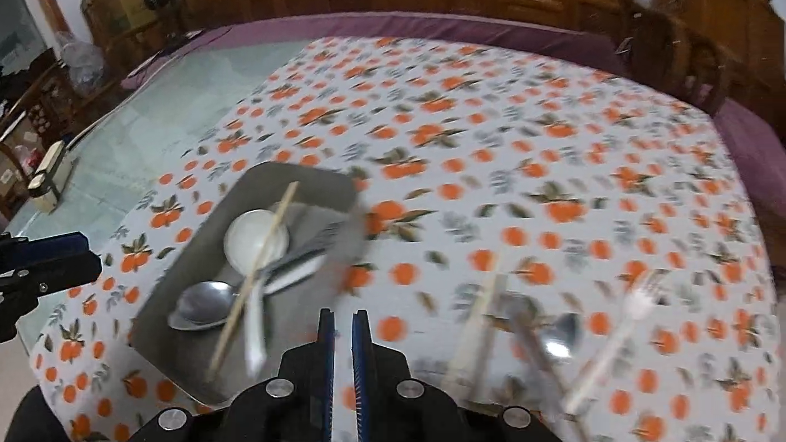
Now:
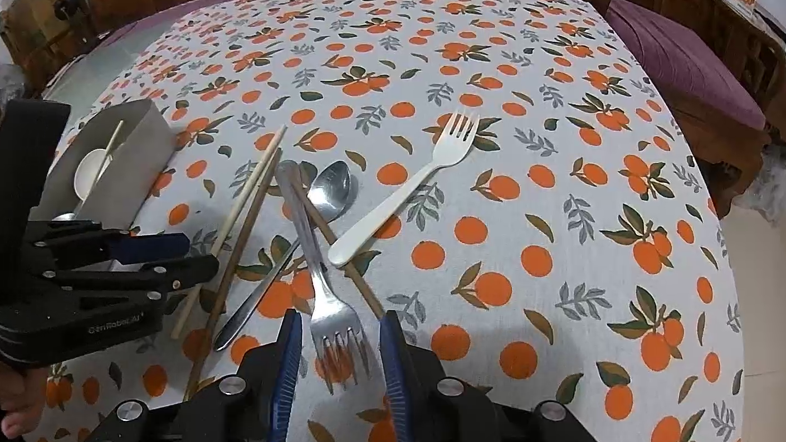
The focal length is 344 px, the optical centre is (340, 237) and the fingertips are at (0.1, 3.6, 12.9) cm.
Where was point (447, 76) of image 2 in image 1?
[626, 212]
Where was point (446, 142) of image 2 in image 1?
[638, 296]
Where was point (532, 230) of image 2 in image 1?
[681, 381]
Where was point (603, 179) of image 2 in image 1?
[723, 334]
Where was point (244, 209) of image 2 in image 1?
[473, 340]
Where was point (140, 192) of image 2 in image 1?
[329, 287]
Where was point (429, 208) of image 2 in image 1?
[624, 359]
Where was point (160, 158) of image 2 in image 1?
[350, 247]
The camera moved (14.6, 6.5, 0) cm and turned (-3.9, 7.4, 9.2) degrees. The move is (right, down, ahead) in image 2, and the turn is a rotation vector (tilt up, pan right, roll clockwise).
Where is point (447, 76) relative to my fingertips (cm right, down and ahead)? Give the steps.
Same point in image 1: (626, 212)
Lens distortion: too large to triangulate
Estimated depth ≈ 28.9 cm
Right of the camera ≈ 10.2 cm
Down from the camera ≈ -15.2 cm
From the fingertips = (right, down, depth) − fingertips = (10.2, -15.2, 28.9) − (0.1, 3.6, 12.9) = (10.1, -18.8, 16.0) cm
Between the fingers? no
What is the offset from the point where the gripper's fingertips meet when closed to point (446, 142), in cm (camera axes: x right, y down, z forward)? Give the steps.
Same point in image 1: (638, 296)
Lens distortion: too large to triangulate
Estimated depth ≈ 23.8 cm
Right of the camera ≈ 7.8 cm
Down from the camera ≈ -7.0 cm
From the fingertips = (right, down, depth) − fingertips = (7.8, -7.0, 23.8) − (0.1, 3.6, 12.9) = (7.7, -10.6, 10.9) cm
Between the fingers? no
